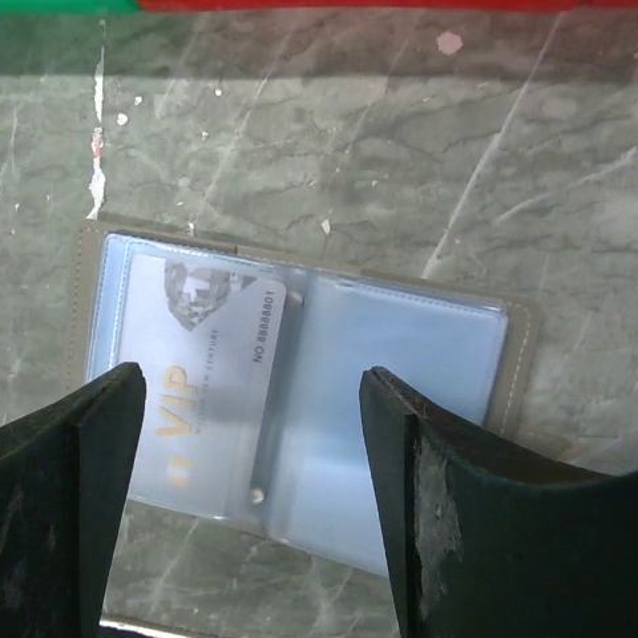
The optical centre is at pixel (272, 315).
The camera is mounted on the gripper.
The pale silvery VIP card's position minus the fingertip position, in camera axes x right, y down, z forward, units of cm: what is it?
-2.1, -1.3, 3.3

